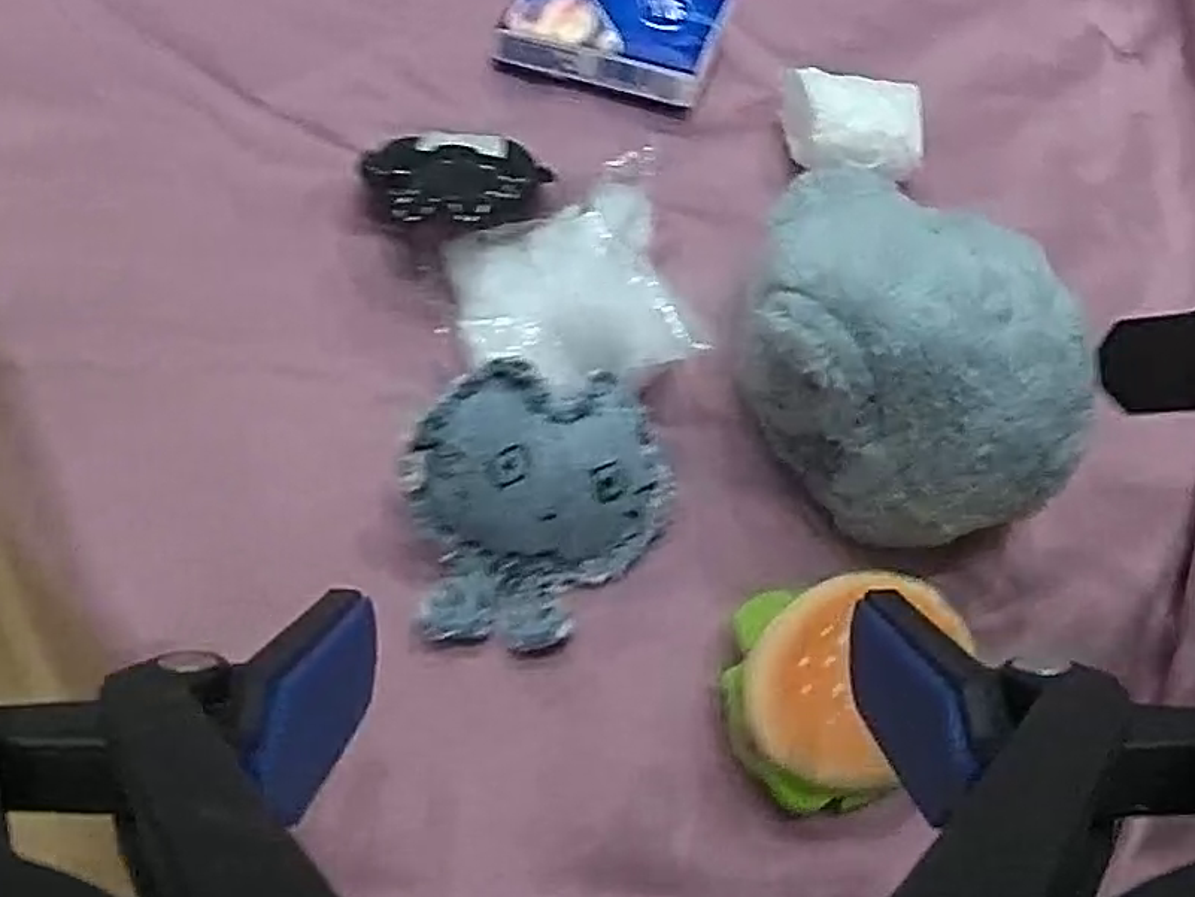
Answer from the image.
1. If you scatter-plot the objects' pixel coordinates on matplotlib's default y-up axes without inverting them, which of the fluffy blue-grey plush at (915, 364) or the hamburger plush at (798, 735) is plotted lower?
the fluffy blue-grey plush
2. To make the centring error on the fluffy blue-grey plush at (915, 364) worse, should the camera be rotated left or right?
left
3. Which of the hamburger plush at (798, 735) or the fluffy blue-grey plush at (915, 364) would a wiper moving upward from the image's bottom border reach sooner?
the hamburger plush
